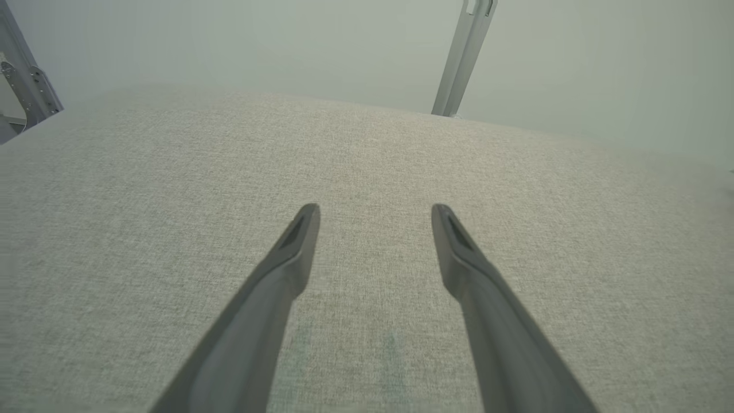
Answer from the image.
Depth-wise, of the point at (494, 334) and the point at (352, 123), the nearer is the point at (494, 334).
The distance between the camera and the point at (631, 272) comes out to 205 mm.
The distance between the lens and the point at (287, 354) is 134 mm.
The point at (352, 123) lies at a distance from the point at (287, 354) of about 240 mm.
